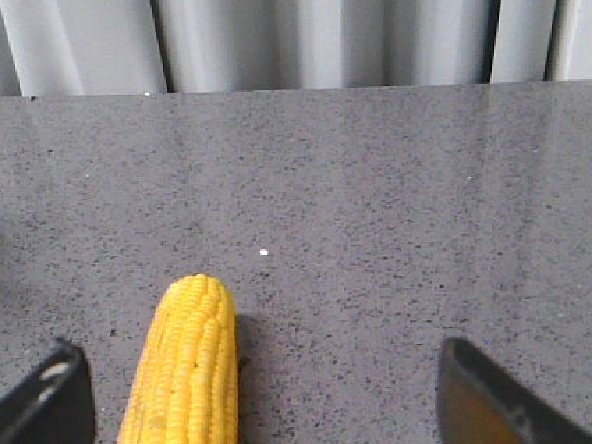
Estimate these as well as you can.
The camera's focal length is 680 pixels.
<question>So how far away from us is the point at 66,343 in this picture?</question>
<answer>The camera is 15 inches from the point at 66,343.</answer>
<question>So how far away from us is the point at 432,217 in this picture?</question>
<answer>The camera is 18 inches from the point at 432,217.</answer>
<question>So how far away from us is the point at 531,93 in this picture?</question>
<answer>The camera is 24 inches from the point at 531,93.</answer>
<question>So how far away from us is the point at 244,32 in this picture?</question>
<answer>The camera is 25 inches from the point at 244,32.</answer>
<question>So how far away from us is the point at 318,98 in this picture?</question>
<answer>The camera is 25 inches from the point at 318,98.</answer>
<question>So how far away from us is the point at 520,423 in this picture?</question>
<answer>The camera is 3 inches from the point at 520,423.</answer>
